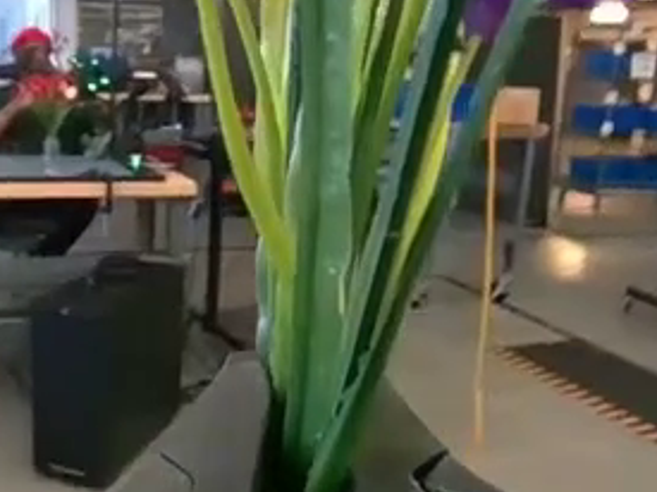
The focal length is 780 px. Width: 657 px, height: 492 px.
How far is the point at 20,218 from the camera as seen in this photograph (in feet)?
9.29

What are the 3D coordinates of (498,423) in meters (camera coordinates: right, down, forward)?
(0.594, 0.639, 2.893)

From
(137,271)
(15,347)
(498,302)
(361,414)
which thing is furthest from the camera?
(498,302)

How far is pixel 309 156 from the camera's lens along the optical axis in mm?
85

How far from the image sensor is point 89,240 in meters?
2.89

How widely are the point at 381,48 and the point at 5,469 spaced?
249.4cm

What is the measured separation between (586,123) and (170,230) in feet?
12.02

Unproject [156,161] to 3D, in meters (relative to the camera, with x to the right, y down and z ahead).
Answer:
(-0.679, -0.334, 2.988)

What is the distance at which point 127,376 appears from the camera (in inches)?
91.22

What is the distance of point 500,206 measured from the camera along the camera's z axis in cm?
445.7

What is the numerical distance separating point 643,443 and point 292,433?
118.76 inches

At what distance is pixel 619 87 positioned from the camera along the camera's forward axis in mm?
5521

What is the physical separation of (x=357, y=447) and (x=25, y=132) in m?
2.90

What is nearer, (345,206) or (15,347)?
(345,206)

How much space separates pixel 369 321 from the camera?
8.7 cm

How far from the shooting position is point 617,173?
557.3 cm

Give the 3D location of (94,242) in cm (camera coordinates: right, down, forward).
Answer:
(-90.4, -1.4, 289.3)

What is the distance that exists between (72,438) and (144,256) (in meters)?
0.69

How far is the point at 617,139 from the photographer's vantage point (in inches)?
213.73

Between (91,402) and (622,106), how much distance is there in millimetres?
4380

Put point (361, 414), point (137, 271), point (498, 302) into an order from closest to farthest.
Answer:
point (361, 414) < point (137, 271) < point (498, 302)

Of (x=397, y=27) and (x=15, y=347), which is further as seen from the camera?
(x=15, y=347)

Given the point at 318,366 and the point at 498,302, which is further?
the point at 498,302
